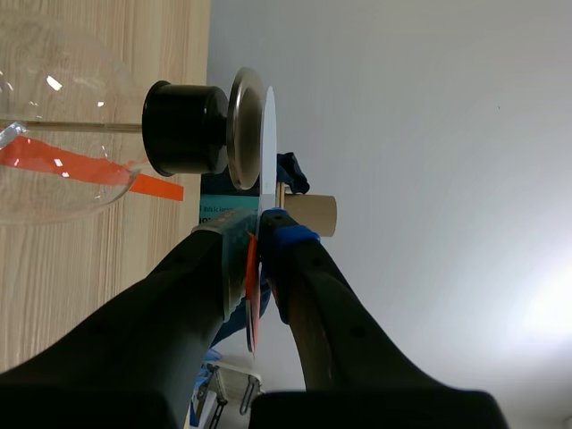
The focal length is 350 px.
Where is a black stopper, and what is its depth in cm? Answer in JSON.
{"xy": [183, 129], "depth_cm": 13.1}
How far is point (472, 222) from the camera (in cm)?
118.8
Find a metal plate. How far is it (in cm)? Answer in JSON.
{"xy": [243, 117], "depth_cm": 12.8}
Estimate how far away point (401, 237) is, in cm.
126.5
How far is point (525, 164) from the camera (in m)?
1.050
